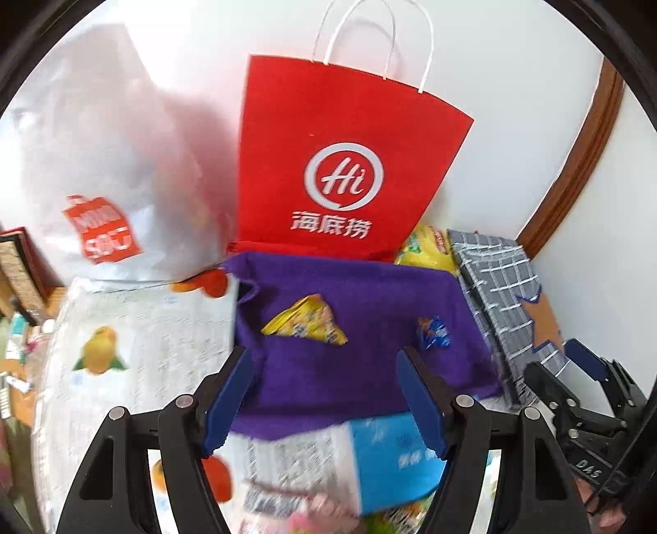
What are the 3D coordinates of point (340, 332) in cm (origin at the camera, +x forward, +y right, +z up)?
(30.0, 1.9, -5.6)

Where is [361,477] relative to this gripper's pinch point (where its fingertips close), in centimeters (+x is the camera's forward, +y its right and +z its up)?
(2.3, 2.9, -11.5)

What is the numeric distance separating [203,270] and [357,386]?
0.801ft

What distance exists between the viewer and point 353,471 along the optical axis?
160mm

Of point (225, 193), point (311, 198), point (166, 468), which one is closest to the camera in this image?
point (166, 468)

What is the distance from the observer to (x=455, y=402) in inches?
2.78

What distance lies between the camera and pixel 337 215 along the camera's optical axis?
288 mm

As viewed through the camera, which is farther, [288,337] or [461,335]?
[461,335]

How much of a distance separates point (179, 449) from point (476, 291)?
16.20 inches

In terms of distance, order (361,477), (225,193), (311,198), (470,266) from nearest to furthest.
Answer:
(361,477)
(311,198)
(225,193)
(470,266)

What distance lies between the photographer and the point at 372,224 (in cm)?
30.3

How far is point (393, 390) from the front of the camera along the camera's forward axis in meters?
0.267

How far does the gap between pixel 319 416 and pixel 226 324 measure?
15.0cm

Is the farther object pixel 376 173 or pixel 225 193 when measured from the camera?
pixel 225 193

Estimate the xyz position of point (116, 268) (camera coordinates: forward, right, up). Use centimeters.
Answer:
(22.5, -24.9, 2.0)

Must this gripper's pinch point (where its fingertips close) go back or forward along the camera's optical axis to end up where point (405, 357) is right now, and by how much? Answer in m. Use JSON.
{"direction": "back", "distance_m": 0.028}

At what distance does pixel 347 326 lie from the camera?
0.312 m

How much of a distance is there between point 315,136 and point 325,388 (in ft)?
0.835

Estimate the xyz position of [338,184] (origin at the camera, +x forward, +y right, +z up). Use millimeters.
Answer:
(256, 16, 109)

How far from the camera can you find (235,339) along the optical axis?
0.240 m

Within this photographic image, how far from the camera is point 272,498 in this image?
168 mm

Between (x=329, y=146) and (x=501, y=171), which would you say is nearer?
(x=329, y=146)

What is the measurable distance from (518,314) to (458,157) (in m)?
0.313

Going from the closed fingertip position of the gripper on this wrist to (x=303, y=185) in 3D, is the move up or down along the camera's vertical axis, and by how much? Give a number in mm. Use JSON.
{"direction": "up", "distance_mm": 142}

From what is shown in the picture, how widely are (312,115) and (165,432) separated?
0.243 meters

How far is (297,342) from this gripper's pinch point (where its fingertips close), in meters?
0.158

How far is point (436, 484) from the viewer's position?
15.5 centimetres
